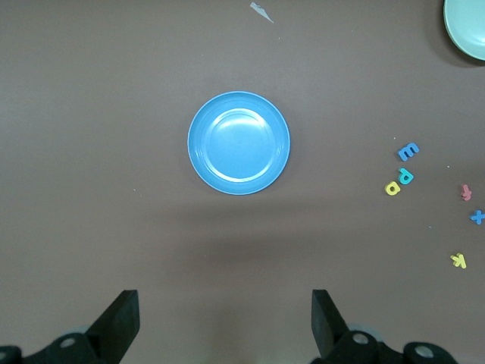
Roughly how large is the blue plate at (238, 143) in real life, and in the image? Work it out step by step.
True size ~ 19.8 cm
Edges: (239, 91), (239, 194)
Size in the image = 194 - 91 = 103 px
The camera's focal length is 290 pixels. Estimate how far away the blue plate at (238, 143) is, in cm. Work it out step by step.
Depth = focal length * true size / size in the image = 290 * 19.8 / 103 = 55.7 cm
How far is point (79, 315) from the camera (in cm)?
65.4
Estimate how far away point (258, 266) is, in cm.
62.6
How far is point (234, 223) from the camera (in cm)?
61.3
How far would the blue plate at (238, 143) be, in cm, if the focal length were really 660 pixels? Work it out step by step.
Depth = focal length * true size / size in the image = 660 * 19.8 / 103 = 126.9 cm
